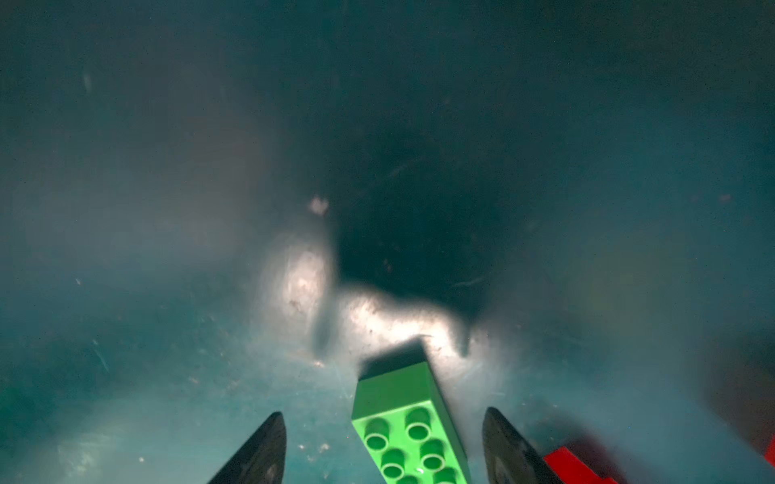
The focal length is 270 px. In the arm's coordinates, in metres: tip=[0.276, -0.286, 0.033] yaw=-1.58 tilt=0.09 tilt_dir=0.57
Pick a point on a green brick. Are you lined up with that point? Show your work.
Green brick: pixel (402, 422)
Spot straight below the gripper: (380, 397)
Gap right in the image ≈ 0.008 m
Gap up in the image ≈ -0.006 m
Image right, in the arm's axes = (cos(yaw), sin(yaw)) = (cos(-1.58), sin(-1.58)) = (-0.009, -1.000)
Image up, in the arm's axes = (-sin(yaw), cos(yaw)) = (1.000, -0.009)
Move = gap right × image right + gap up × image up = 0.008 × (-0.009, -1.000) + (-0.006) × (1.000, -0.009) = (-0.006, -0.008) m
New position = tip + move = (0.276, -0.286) + (-0.006, -0.008) = (0.270, -0.294) m
Distance to move = √((-0.006)² + (-0.008)²) = 0.010 m
Lined up (within 0.02 m)? 0.010 < 0.02, so yes
